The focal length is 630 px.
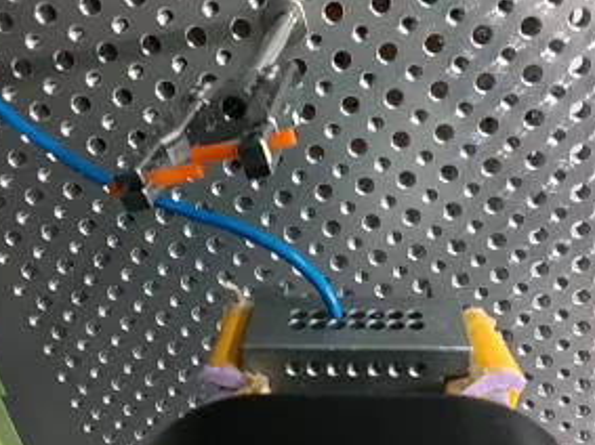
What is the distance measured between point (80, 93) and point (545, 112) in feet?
0.683

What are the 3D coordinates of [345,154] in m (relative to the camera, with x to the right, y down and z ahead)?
(0.023, -0.032, 0.295)

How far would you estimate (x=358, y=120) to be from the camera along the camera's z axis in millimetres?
287

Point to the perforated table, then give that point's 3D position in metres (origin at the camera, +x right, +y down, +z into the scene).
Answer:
(585,122), at (0.129, -0.045, 0.276)

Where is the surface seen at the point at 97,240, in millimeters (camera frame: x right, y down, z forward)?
(-100, 9, 330)

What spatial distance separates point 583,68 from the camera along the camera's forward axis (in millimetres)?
269

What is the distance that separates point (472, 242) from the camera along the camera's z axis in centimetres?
30.9

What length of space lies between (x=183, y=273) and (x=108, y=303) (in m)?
0.047

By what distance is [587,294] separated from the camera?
320 mm

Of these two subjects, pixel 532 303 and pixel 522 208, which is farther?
pixel 532 303

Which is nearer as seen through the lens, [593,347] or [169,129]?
[169,129]

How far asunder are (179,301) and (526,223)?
0.186 meters

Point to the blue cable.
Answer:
(59, 152)

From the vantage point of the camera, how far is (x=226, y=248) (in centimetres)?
32.5

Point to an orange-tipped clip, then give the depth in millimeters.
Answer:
(204, 154), 128 millimeters

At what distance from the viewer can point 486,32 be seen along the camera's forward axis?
266 millimetres

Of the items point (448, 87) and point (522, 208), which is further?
point (522, 208)

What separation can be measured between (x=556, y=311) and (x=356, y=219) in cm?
11.8

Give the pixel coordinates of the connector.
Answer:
(354, 336)

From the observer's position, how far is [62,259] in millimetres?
337

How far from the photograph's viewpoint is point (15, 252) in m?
0.338
